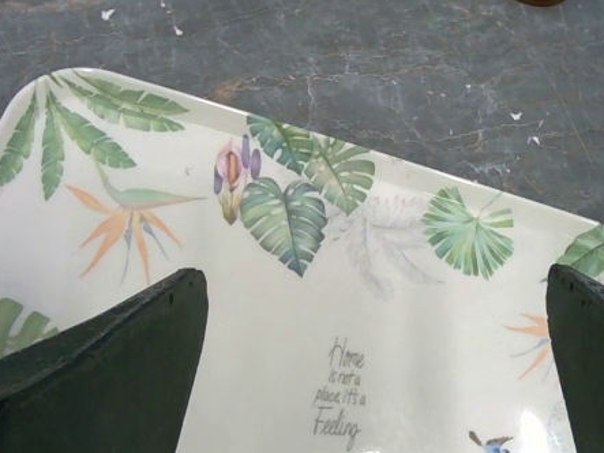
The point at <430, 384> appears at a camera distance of 37 cm.
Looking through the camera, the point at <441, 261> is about 40 cm away.
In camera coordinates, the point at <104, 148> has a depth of 39 cm.
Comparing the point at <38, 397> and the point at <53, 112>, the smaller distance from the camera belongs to the point at <38, 397>.
